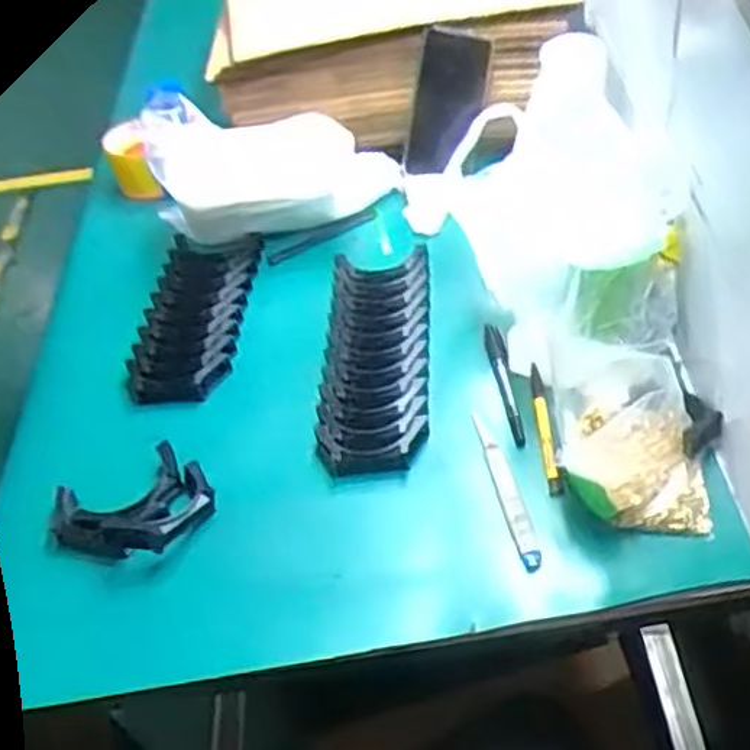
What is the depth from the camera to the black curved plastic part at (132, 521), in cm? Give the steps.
Opposite edges: (54, 542), (205, 476)
Real size parallel to the image plane: about 12.5 cm
Apparent size = sqrt((205 - 54)^2 + (542 - 476)^2) = 165 px
Focal length: about 890 px
Depth = focal length * real size / apparent size = 890 * 12.5 / 165 = 67.4 cm
